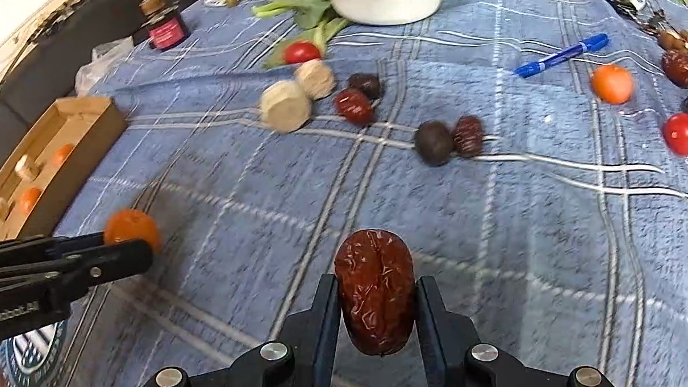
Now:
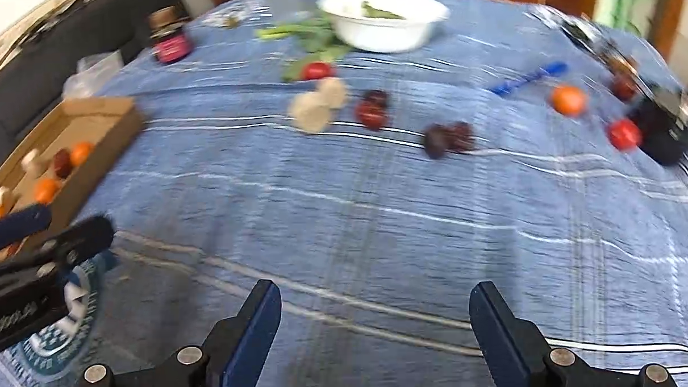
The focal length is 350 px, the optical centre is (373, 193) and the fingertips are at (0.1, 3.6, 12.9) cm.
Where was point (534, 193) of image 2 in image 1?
[561, 221]
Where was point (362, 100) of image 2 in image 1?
[346, 88]
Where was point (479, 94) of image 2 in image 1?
[497, 76]
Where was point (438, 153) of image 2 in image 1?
[435, 158]
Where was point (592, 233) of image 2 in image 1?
[634, 287]
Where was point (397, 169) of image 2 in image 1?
[379, 180]
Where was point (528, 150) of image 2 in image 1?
[558, 154]
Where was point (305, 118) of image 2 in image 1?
[276, 113]
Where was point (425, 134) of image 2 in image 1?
[419, 131]
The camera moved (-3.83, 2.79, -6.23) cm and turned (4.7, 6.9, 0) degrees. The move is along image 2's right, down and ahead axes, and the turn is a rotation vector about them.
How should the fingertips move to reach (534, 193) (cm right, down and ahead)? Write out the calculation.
Match in image 1: (561, 221)
Lens distortion: large, but it mostly cancels out here
Without the rotation = (561, 221) rotated by (-4.7, -6.9, 0) degrees = (511, 248)
Shift in y = 248 - 193 = 55 px
Pixels from centre = 248 - 193 = 55 px
Depth = (focal length · move down - pixels from centre · move ahead) / shift = (350 · 2.79 - 55 · (-6.23)) / 55 = (976.5 - (-342.65)) / 55 = 1319.15 / 55 = 24.0 cm
Right of the camera ≈ 12.0 cm
Down from the camera ≈ 0.0 cm
From the fingertips = (right, down, depth) - fingertips = (12.0, 0.0, 24.0) - (0.1, 3.6, 12.9) = (11.9, -3.6, 11.1) cm
Would the fingertips close on that exact spot? no
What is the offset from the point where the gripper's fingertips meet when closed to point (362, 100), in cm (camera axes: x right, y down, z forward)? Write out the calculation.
Match in image 1: (346, 88)
Lens distortion: small
Without the rotation = (346, 88) rotated by (-4.7, -6.9, 0) degrees = (304, 117)
Shift in x = 304 - 362 = -58 px
Pixels from centre = 304 - 373 = -69 px
Depth = (focal length · move right - pixels from centre · move ahead) / shift = (350 · (-3.83) - (-69) · (-6.23)) / (-58) = (-1340.5 - 429.87) / (-58) = -1770.37 / (-58) = 30.5 cm
Right of the camera ≈ -1.0 cm
Down from the camera ≈ -8.3 cm
From the fingertips = (right, down, depth) - fingertips = (-1.0, -8.3, 30.5) - (0.1, 3.6, 12.9) = (-1.1, -11.9, 17.6) cm
Would the fingertips close on that exact spot? no
